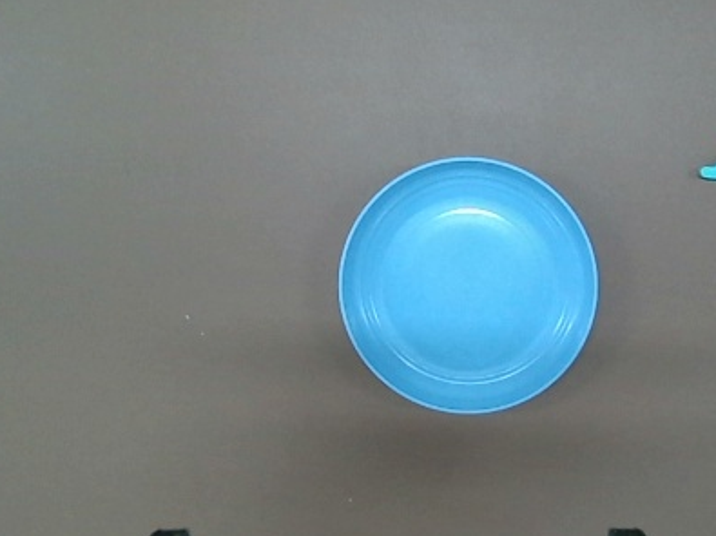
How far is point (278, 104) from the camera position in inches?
22.18

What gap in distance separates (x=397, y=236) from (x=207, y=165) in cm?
16.2

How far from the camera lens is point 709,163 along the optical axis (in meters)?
0.512

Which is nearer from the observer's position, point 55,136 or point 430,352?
point 430,352

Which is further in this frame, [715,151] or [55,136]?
[55,136]

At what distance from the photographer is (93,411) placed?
2.024 feet

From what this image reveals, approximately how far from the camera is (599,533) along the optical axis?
55.5 centimetres

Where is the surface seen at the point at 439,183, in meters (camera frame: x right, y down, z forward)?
(0.063, -0.065, 0.537)

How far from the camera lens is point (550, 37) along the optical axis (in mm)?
524

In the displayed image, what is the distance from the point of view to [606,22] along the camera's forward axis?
515 millimetres

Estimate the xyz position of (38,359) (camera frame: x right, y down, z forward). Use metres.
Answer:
(-0.264, 0.077, 0.620)

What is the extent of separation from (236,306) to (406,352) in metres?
0.144

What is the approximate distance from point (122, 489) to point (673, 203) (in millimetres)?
513

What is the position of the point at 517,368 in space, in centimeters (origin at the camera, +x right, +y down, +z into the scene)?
(12.6, 7.9, 54.1)

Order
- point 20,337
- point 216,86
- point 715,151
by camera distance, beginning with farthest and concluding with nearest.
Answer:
point 20,337
point 216,86
point 715,151

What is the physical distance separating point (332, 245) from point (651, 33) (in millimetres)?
295

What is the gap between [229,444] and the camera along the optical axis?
1.968 feet

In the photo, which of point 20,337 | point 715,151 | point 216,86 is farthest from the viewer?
point 20,337

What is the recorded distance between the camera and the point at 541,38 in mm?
525

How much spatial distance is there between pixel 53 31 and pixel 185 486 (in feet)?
1.257

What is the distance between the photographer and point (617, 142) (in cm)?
52.3

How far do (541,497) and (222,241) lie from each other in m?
0.333
